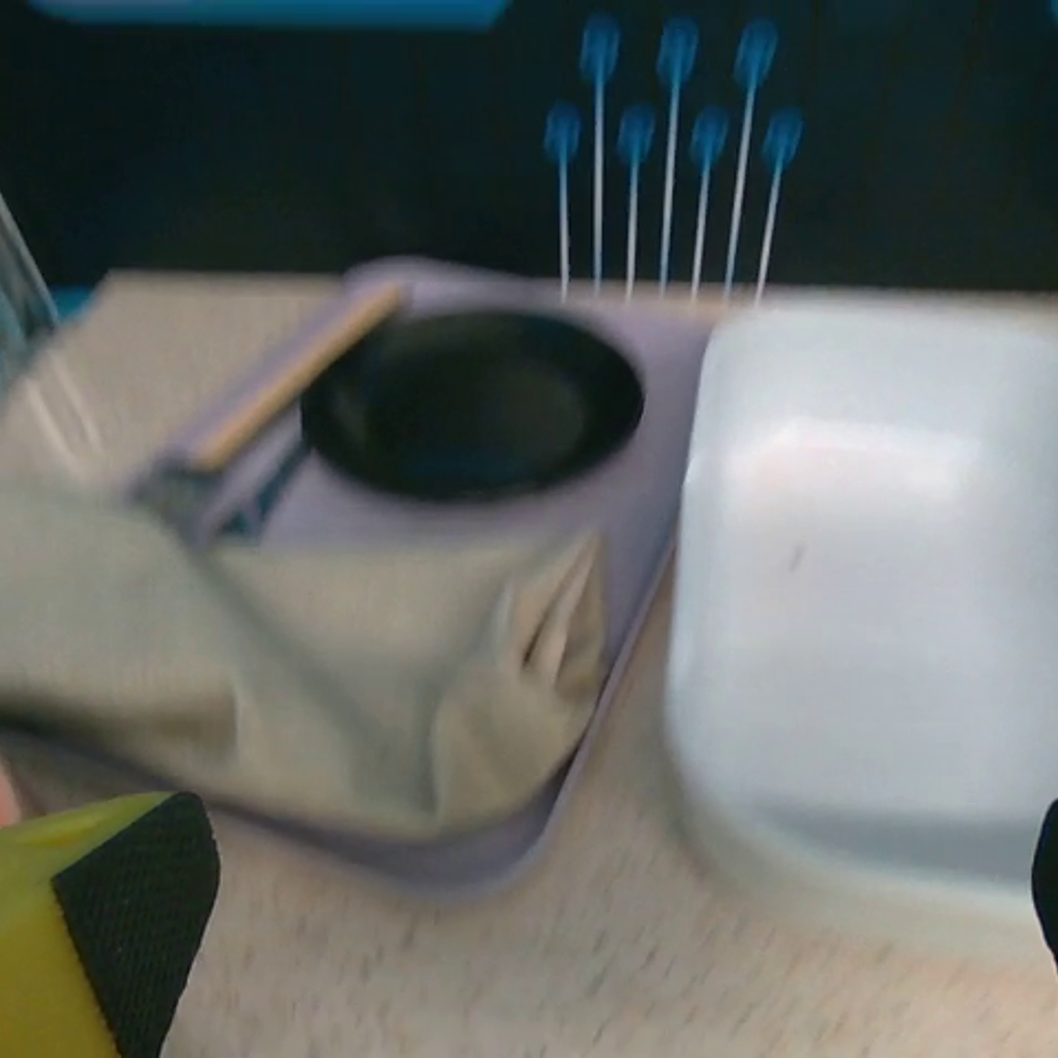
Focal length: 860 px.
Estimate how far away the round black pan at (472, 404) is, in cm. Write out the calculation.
Real size ≈ 14.9 cm
Opposite edges: (303, 406), (642, 406)
Apparent size = 642 − 303 = 339 px
Depth = focal length × real size / apparent size = 860 × 14.9 / 339 = 37.8 cm
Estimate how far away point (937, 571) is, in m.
0.333
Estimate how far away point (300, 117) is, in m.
0.429
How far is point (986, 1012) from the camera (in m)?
0.225
